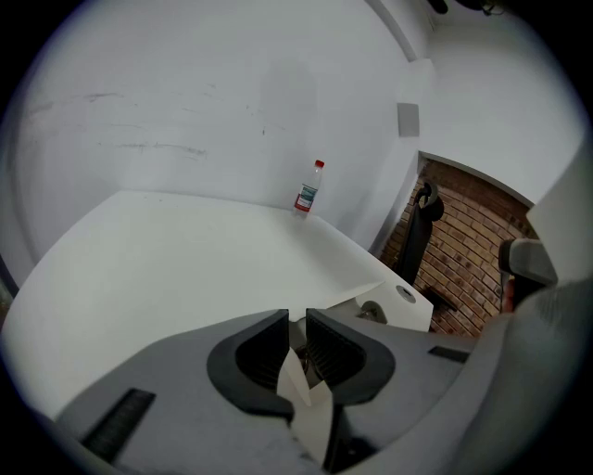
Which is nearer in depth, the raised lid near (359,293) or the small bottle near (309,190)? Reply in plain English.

Between the raised lid near (359,293) and the small bottle near (309,190), the lens is nearest to the raised lid.

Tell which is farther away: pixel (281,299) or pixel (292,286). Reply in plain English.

Between pixel (281,299) and pixel (292,286), the one lying at greater depth is pixel (292,286).

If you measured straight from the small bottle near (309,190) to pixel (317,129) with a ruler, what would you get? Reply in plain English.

A straight line from the small bottle near (309,190) to pixel (317,129) would be 276 mm long.

